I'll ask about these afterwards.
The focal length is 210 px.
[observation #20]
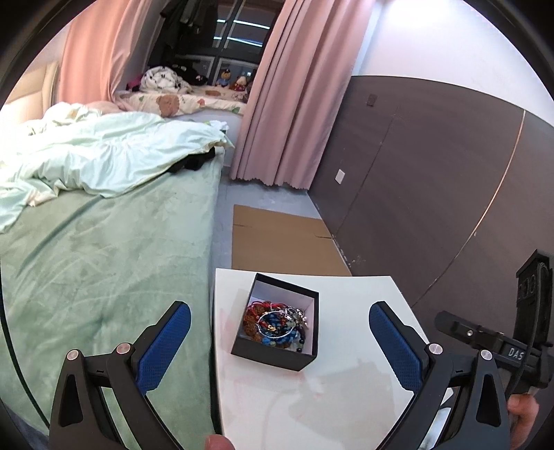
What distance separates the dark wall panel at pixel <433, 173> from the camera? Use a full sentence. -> The depth of the dark wall panel at pixel <433, 173> is 70.7 cm.
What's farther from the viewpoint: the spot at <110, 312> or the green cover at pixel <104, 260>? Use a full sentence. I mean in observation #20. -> Between the spot at <110, 312> and the green cover at pixel <104, 260>, the greater distance from the camera belongs to the green cover at pixel <104, 260>.
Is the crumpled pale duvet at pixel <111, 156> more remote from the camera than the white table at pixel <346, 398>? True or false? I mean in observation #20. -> true
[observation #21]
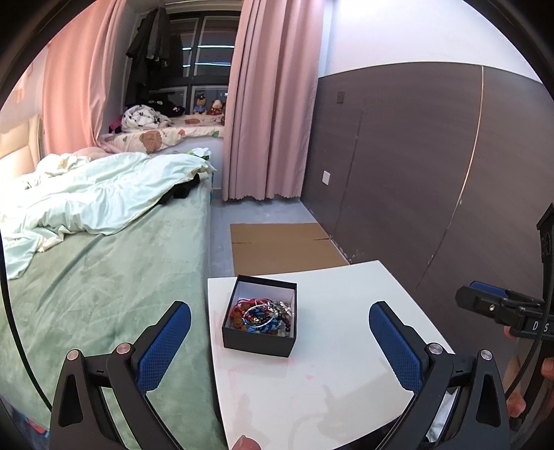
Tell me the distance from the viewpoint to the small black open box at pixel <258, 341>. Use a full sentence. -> The small black open box at pixel <258, 341> sits 27.6 cm from the camera.
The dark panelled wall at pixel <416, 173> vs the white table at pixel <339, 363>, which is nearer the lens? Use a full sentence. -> Between the dark panelled wall at pixel <416, 173> and the white table at pixel <339, 363>, the one more in the foreground is the white table.
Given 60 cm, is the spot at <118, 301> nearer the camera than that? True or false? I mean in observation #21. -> true
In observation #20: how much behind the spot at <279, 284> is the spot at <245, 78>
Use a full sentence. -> The camera's distance to the spot at <245, 78> is greater than its distance to the spot at <279, 284> by 153.0 cm.
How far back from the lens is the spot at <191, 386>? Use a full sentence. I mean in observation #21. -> Along the camera's viewing axis, the spot at <191, 386> is 23.2 cm out.
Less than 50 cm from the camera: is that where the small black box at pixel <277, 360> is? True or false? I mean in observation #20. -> true
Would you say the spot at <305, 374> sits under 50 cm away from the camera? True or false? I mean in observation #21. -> true
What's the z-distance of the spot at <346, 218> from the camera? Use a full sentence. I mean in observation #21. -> The camera's distance to the spot at <346, 218> comes out to 127.3 cm.
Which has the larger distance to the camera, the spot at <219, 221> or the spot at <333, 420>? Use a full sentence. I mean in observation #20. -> When the spot at <219, 221> and the spot at <333, 420> are compared by camera distance, the farther is the spot at <219, 221>.
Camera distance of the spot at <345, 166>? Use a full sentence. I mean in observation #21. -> From the look of it, the spot at <345, 166> is 124.0 cm from the camera.
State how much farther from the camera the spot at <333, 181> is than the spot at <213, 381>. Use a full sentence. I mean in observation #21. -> Taking the spot at <213, 381> as the reference, the spot at <333, 181> is farther away by 114.4 cm.
